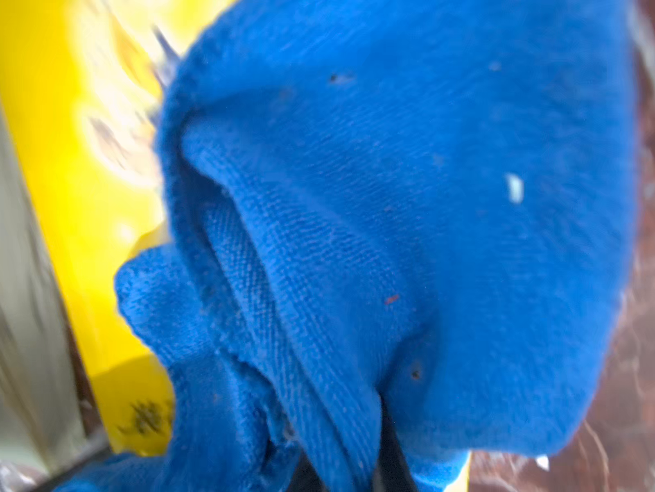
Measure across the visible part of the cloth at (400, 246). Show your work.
Physical span ≈ 15.7 cm
Endpoints: (159, 246), (631, 246)
Apparent span = 631 − 159 = 472 px
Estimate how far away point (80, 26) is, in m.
0.076
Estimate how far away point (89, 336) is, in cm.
10.2
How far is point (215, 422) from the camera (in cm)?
9.5
